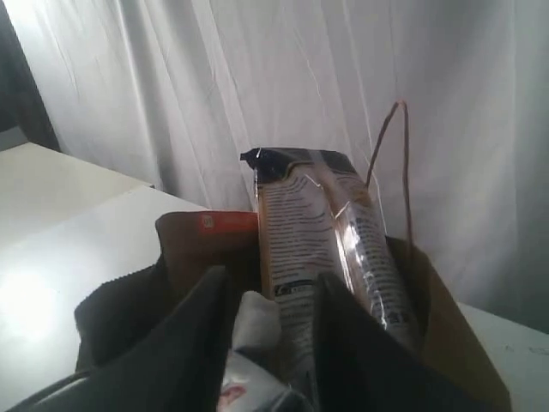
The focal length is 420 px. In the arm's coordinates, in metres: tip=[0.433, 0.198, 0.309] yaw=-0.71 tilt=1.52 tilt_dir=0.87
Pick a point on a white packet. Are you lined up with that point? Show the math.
White packet: pixel (255, 330)
Going straight down, the gripper lands at: (296, 377)
Offset right in the image ≈ -0.021 m
Offset up in the image ≈ 0.051 m
Image right, in the arm's axes = (cos(yaw), sin(yaw)) = (cos(-0.71), sin(-0.71)) = (0.758, -0.652)
Image up, in the arm's axes = (-sin(yaw), cos(yaw)) = (0.652, 0.758)
Move = offset right × image right + offset up × image up = -0.021 × (0.758, -0.652) + 0.051 × (0.652, 0.758) = (0.017, 0.052) m
New position = tip + move = (0.433, 0.198) + (0.017, 0.052) = (0.450, 0.250) m
Length of the move = √(0.017² + 0.052²) = 0.055 m
Lined up (within 0.02 m)? 0.055 ≥ 0.02, so no
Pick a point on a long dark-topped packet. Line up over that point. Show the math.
Long dark-topped packet: pixel (318, 232)
Going straight down, the gripper lands at: (296, 377)
Offset right in the image ≈ 0.016 m
Offset up in the image ≈ 0.133 m
Image right, in the arm's axes = (cos(yaw), sin(yaw)) = (cos(-0.71), sin(-0.71)) = (0.758, -0.652)
Image up, in the arm's axes = (-sin(yaw), cos(yaw)) = (0.652, 0.758)
Move = offset right × image right + offset up × image up = 0.016 × (0.758, -0.652) + 0.133 × (0.652, 0.758) = (0.099, 0.090) m
New position = tip + move = (0.433, 0.198) + (0.099, 0.090) = (0.532, 0.288) m
Length of the move = √(0.099² + 0.090²) = 0.134 m
Lined up already (within 0.02 m)? 0.134 ≥ 0.02, so no
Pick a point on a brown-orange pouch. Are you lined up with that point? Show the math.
Brown-orange pouch: pixel (206, 235)
Going straight down, the gripper lands at: (296, 377)
Offset right in the image ≈ -0.051 m
Offset up in the image ≈ 0.127 m
Image right, in the arm's axes = (cos(yaw), sin(yaw)) = (cos(-0.71), sin(-0.71)) = (0.758, -0.652)
Image up, in the arm's axes = (-sin(yaw), cos(yaw)) = (0.652, 0.758)
Move = offset right × image right + offset up × image up = -0.051 × (0.758, -0.652) + 0.127 × (0.652, 0.758) = (0.044, 0.130) m
New position = tip + move = (0.433, 0.198) + (0.044, 0.130) = (0.477, 0.328) m
Length of the move = √(0.044² + 0.130²) = 0.137 m
Lined up (within 0.02 m)? 0.137 ≥ 0.02, so no
